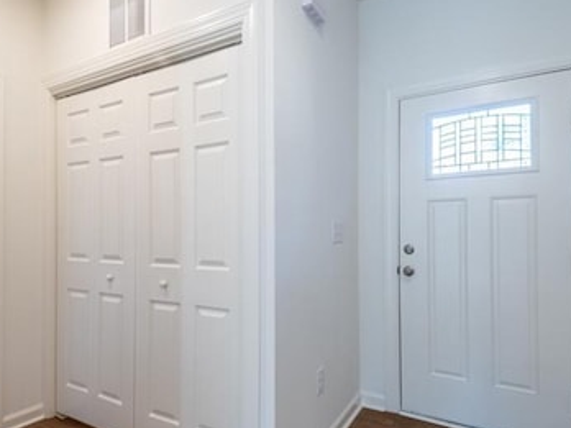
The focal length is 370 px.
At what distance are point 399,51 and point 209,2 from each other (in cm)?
126

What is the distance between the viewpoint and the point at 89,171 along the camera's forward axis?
7.13ft

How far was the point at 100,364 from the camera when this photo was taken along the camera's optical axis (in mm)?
2057

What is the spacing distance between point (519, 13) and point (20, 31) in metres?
2.90

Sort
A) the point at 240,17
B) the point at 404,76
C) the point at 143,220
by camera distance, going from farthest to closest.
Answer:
1. the point at 404,76
2. the point at 143,220
3. the point at 240,17

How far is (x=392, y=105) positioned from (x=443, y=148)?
42cm

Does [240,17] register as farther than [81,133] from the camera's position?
No

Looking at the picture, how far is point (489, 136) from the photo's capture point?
2081 millimetres

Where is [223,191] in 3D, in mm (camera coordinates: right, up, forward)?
(-273, 96, 1648)

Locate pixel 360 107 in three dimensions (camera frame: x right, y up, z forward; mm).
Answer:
(500, 700, 2475)

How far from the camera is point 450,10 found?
223 centimetres

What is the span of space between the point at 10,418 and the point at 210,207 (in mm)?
1774

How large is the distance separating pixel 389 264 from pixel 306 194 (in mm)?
902

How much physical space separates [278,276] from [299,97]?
830mm

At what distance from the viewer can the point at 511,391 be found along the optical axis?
1.94 metres

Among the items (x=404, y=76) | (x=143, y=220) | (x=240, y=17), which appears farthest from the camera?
(x=404, y=76)

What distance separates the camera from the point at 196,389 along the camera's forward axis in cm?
169

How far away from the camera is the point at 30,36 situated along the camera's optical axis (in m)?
2.35

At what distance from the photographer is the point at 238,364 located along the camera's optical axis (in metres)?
1.56

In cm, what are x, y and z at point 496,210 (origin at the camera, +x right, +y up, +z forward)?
(118, 1, 203)

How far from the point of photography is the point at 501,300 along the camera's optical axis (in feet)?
6.56

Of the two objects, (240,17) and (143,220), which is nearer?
(240,17)
